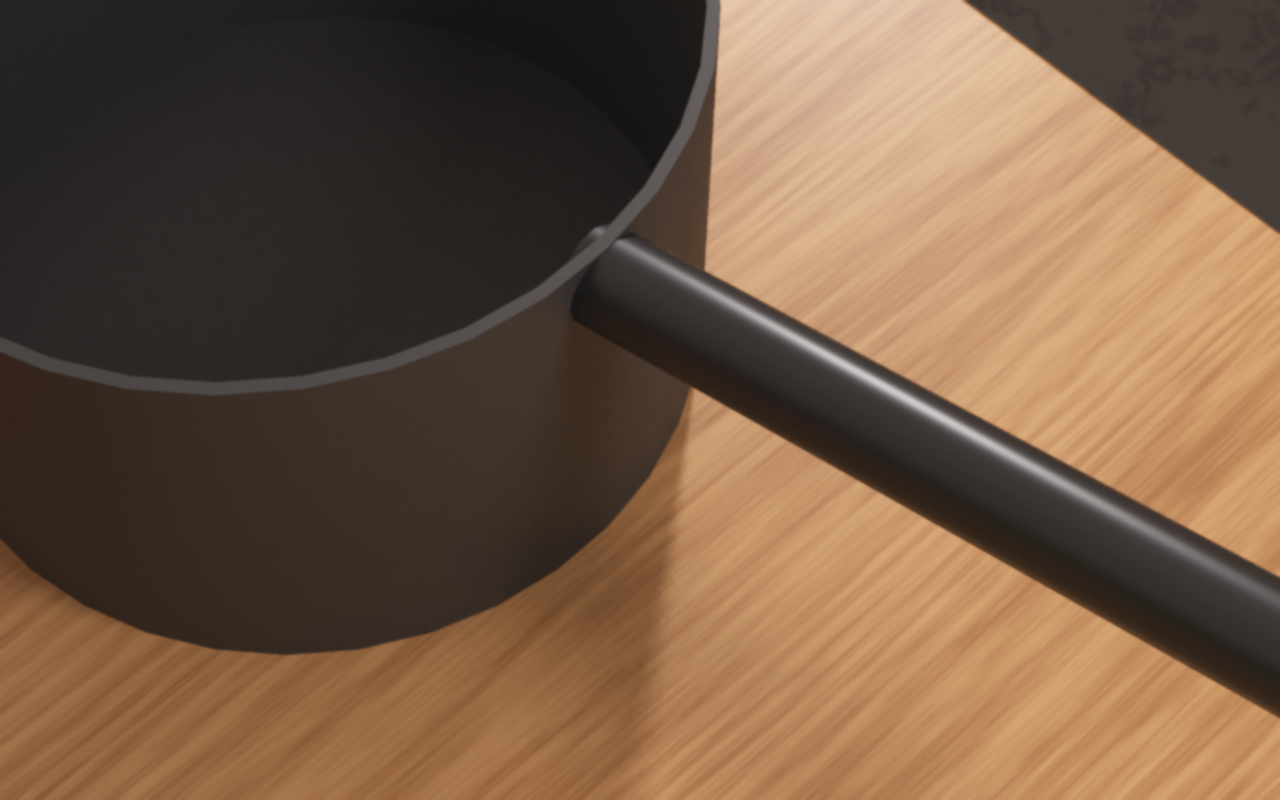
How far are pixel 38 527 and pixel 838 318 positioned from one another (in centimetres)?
20.3

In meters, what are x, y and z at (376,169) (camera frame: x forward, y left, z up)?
(0.699, 0.068, 0.060)

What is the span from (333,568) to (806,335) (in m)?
0.13

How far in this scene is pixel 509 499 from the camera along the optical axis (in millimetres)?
597

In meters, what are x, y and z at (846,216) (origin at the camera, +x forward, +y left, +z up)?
(0.694, -0.053, 0.047)

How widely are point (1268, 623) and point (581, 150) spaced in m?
0.28

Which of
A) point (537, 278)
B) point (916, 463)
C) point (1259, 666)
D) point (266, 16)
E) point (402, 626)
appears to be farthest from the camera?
point (266, 16)

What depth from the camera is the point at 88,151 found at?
0.70m

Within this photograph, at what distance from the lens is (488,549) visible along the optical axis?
1.998 feet

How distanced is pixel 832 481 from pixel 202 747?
0.16 metres

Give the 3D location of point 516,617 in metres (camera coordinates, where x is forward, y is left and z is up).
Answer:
(0.632, 0.029, -0.051)

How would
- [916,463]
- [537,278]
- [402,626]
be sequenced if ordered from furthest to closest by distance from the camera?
[537,278] → [402,626] → [916,463]

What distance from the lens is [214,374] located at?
26.18 inches

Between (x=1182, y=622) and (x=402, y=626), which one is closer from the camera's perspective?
(x=1182, y=622)

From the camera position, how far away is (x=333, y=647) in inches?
24.63

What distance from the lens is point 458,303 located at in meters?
0.68

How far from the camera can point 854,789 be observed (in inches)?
23.90

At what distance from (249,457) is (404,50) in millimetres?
201

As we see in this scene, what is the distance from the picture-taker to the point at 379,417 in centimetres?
54.5

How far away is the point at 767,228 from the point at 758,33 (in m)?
0.07

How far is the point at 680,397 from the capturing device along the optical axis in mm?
651

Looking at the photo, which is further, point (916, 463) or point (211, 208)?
point (211, 208)
